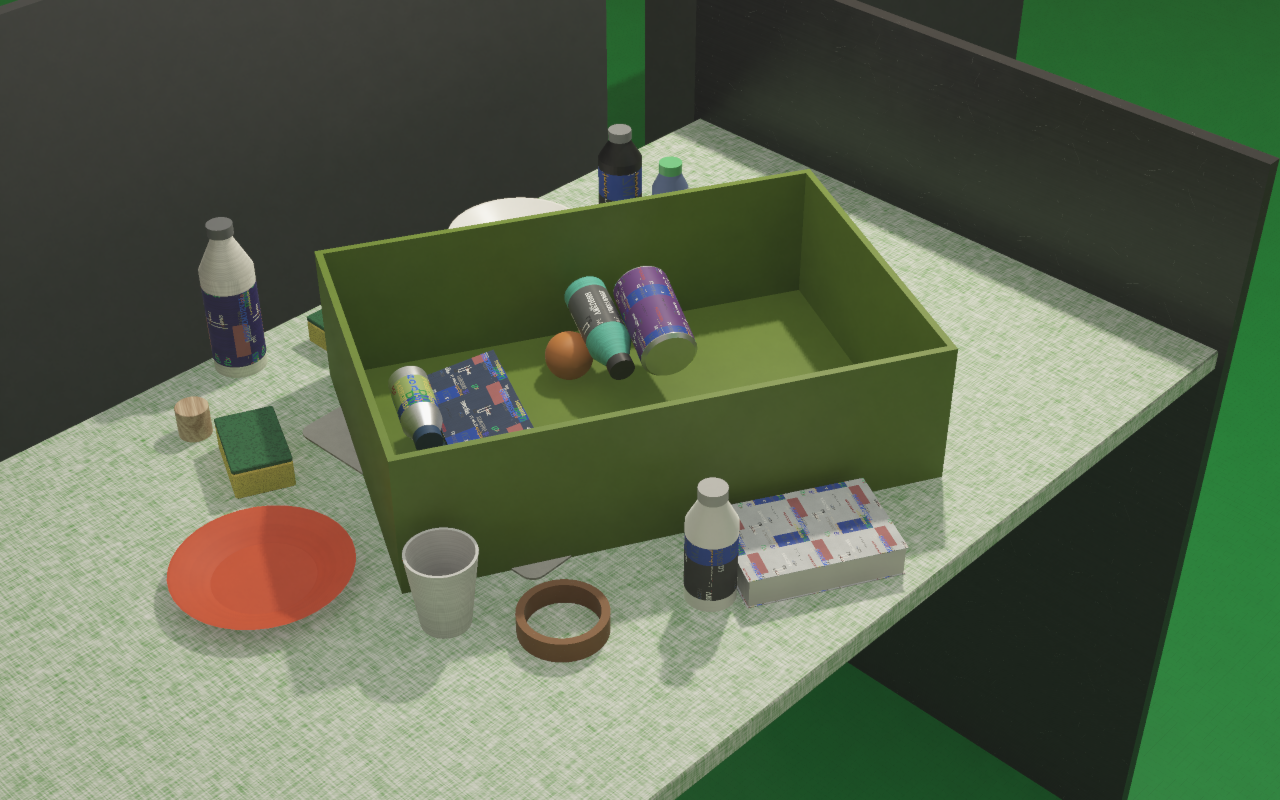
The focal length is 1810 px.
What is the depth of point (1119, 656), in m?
2.506
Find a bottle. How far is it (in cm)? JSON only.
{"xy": [231, 303], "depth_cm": 206.1}
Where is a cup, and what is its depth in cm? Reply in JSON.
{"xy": [442, 579], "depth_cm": 171.0}
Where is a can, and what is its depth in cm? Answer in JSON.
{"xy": [655, 321], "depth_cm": 201.6}
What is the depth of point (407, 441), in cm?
201.9
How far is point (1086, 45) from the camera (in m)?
4.819
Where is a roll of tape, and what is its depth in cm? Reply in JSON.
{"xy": [563, 645], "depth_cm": 173.0}
